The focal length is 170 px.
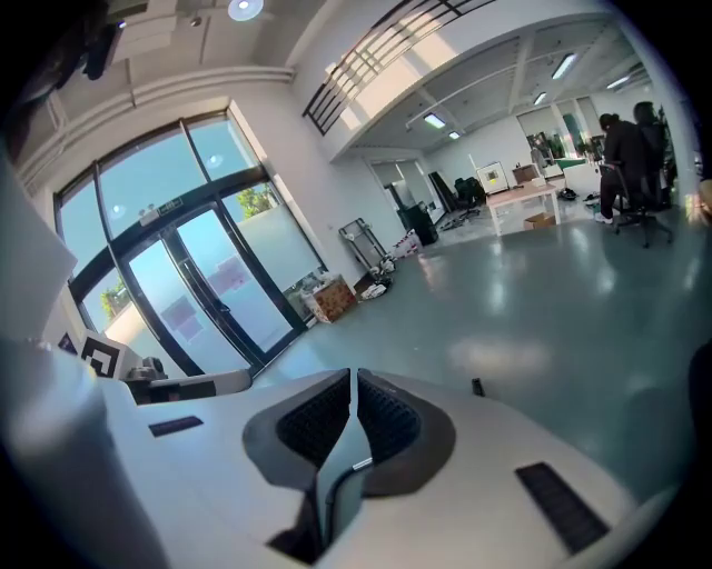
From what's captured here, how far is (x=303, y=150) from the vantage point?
98.78 inches

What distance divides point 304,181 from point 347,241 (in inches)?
50.88

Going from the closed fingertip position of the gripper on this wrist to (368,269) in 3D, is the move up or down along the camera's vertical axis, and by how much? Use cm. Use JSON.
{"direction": "up", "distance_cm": 36.3}

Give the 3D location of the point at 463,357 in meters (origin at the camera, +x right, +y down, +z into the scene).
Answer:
(0.690, 0.446, 0.904)

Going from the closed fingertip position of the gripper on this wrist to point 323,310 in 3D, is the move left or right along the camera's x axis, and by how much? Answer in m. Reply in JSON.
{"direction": "left", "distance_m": 0.430}

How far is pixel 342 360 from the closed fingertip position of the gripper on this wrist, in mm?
1564

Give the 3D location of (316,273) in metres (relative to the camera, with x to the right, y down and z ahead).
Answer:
(-0.655, -0.224, 2.873)

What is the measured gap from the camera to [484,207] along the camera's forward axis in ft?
13.969

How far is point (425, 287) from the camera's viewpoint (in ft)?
6.286

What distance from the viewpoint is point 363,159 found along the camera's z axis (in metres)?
3.488

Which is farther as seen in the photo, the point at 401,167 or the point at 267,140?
the point at 401,167

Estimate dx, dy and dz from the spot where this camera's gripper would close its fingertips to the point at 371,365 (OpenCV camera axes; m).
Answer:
(0.145, 0.586, 1.184)

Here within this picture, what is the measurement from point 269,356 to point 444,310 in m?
2.365

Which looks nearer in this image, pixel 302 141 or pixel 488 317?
pixel 488 317

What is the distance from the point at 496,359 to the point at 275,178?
343.5cm

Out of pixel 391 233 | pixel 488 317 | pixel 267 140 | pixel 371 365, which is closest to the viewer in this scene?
pixel 488 317

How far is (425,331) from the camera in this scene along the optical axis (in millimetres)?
1294

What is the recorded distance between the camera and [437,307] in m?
1.474

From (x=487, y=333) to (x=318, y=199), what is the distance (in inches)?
115.72

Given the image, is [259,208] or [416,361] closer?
[416,361]

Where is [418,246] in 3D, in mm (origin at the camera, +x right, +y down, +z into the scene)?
(1613, -1014, 3959)

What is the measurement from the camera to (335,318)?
2437mm

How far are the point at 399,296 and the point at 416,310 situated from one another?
0.461 m

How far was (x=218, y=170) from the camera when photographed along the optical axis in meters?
1.882

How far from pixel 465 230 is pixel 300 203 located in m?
3.567

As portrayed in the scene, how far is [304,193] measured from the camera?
2507 millimetres

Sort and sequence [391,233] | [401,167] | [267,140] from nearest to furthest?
[267,140]
[391,233]
[401,167]
